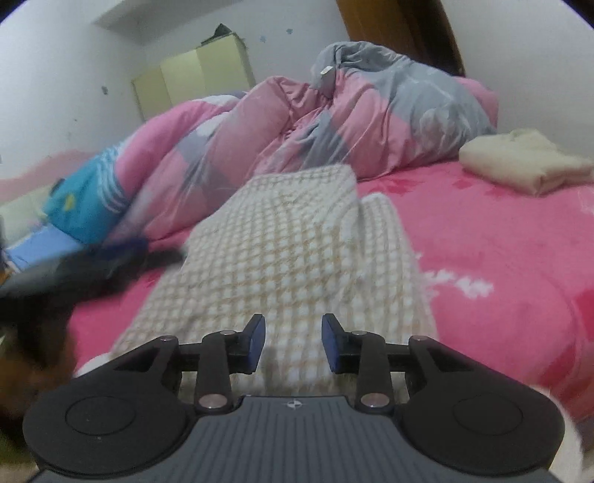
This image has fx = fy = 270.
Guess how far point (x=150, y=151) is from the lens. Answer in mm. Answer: 674 millimetres, roughly.
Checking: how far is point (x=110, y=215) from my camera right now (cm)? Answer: 68.7 centimetres or so.
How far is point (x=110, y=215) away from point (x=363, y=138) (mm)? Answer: Straight line: 728 millimetres.
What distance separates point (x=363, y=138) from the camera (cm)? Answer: 58.3 centimetres.
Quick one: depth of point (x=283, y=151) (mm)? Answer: Close to 616 millimetres.
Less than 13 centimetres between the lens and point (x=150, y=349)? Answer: Yes.
